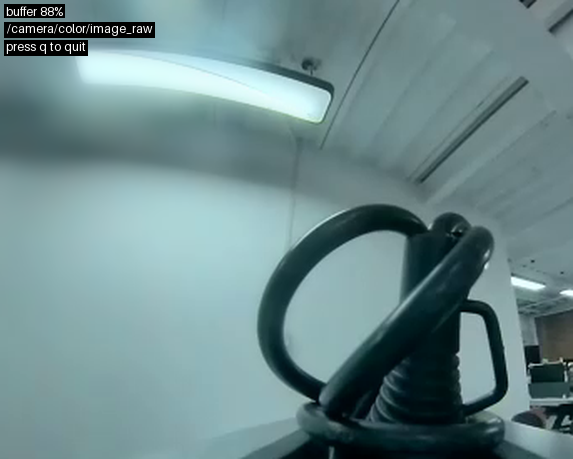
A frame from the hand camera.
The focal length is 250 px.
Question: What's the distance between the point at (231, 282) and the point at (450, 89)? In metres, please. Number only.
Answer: 1.64

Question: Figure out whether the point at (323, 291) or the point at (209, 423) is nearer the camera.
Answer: point at (209, 423)

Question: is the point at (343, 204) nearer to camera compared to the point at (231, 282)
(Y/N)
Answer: N

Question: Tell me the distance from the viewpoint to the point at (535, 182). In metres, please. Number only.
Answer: 1.58

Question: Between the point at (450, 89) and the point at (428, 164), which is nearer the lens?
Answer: point at (450, 89)

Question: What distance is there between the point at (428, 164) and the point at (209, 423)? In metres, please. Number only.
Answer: 2.18

